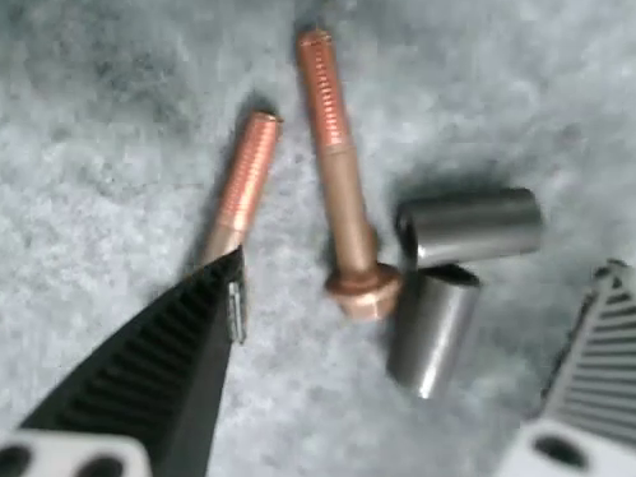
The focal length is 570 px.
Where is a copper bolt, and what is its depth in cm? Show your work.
Location: (365, 286)
Opposite edges: (297, 51), (373, 317)
Span in the image = √((373 − 297)² + (317 − 51)²) = 277 px
Real span ≈ 7.0 cm
Distance from the camera = focal length × real span / span in the image = 570 × 7.0 / 277 = 14.4 cm
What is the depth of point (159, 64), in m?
0.138
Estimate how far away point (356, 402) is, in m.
0.173
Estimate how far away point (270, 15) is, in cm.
13.8
